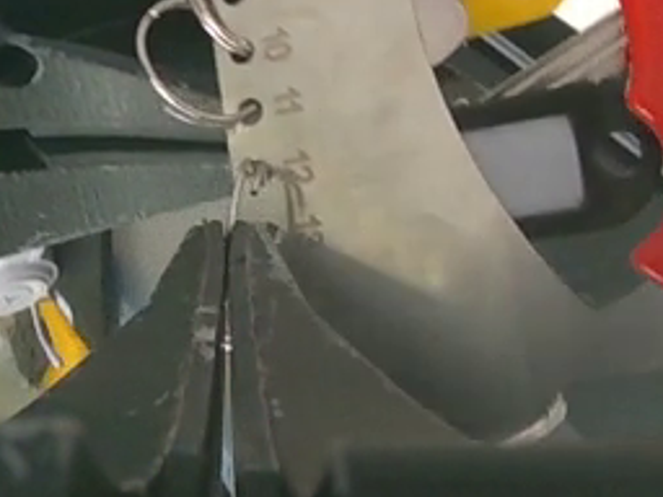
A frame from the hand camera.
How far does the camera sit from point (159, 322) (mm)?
That's 102 millimeters.

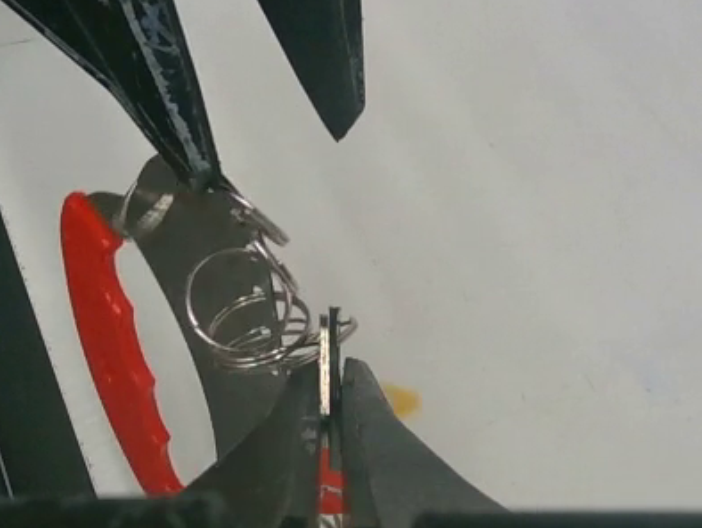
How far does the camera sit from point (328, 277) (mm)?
That's 401 millimeters.

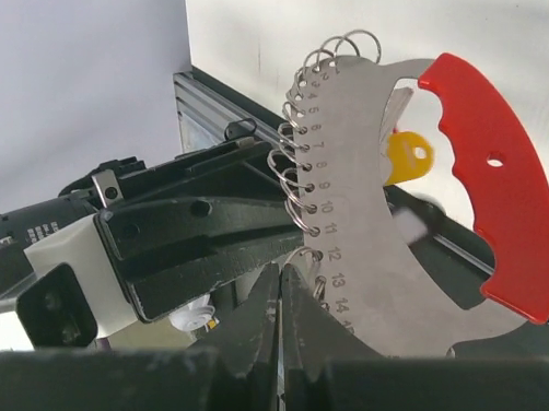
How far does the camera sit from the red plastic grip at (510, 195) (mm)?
That's 164 millimeters.

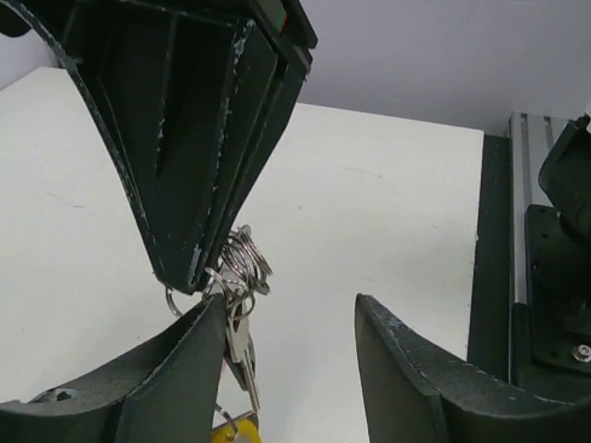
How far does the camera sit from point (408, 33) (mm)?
That's 624 millimeters.

